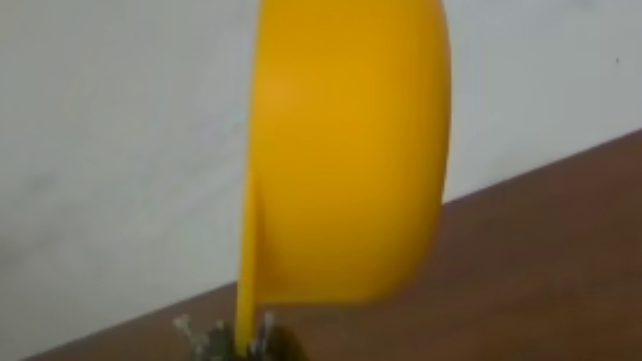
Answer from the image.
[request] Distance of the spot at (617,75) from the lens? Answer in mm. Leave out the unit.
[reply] 462
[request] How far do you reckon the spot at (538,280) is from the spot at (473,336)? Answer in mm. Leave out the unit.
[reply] 49
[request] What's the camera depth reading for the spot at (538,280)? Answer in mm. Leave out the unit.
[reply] 455
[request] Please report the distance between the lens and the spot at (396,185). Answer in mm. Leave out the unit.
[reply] 97
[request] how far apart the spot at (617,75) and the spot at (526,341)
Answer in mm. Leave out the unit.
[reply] 166
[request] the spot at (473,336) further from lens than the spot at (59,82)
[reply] no
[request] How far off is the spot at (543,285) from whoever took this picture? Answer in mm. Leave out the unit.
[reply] 450
